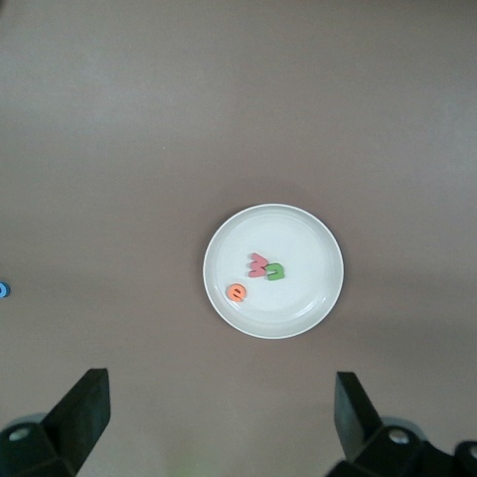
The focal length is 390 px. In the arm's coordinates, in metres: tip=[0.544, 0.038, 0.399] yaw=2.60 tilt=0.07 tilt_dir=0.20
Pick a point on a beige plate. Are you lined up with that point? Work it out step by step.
Beige plate: pixel (302, 238)
Spot straight below the gripper: (254, 236)
Offset right in the picture ≈ 0.067 m
Offset up in the picture ≈ -0.001 m
Picture right, in the arm's axes = (cos(yaw), sin(yaw)) = (cos(2.60), sin(2.60)) = (-0.857, 0.516)
Picture up, in the arm's axes = (-sin(yaw), cos(yaw)) = (-0.516, -0.857)
Move = offset right · picture right + offset up · picture up = 0.067 · (-0.857, 0.516) + (-0.001) · (-0.516, -0.857) = (-0.057, 0.035) m
Goal = tip + move = (0.544, 0.038) + (-0.057, 0.035) = (0.487, 0.073) m
Distance to move = √((-0.057)² + 0.035²) = 0.067 m
Lined up (within 0.02 m)? 0.067 ≥ 0.02, so no
